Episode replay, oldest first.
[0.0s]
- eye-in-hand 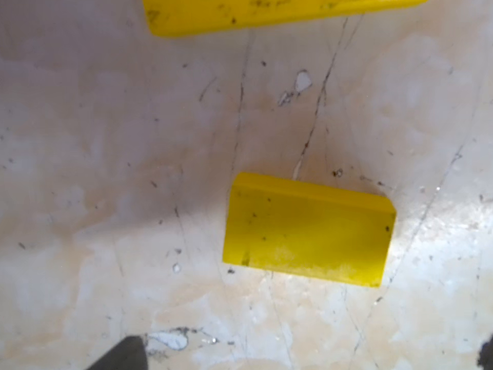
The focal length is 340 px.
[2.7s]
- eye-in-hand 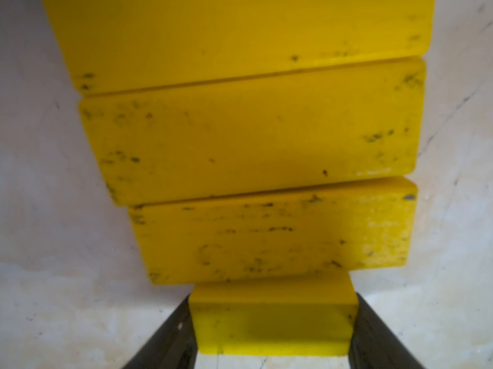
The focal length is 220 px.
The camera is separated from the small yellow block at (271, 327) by 3.2 inches.
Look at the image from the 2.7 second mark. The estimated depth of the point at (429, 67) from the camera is 2.4 inches.
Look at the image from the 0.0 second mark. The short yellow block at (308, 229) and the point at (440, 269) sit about 2.5 inches from each other.
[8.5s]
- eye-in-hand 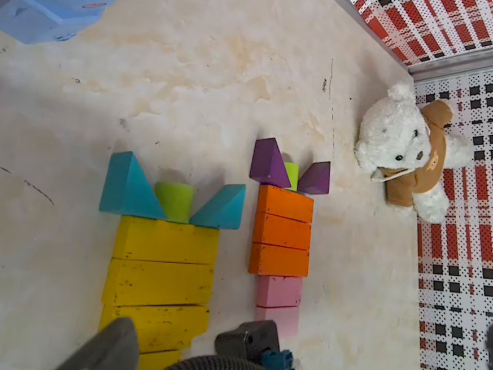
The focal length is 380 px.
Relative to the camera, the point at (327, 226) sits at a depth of 21.2 inches.
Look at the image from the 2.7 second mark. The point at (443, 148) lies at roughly 2.8 inches from the camera.
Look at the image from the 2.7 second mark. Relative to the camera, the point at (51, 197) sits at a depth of 3.5 inches.
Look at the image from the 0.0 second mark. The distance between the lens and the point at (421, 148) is 4.8 inches.
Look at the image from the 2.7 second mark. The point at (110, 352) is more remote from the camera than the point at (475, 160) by 1.9 inches.
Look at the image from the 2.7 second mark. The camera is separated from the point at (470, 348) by 4.0 inches.
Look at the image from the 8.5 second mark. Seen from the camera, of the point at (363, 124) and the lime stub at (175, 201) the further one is the point at (363, 124).
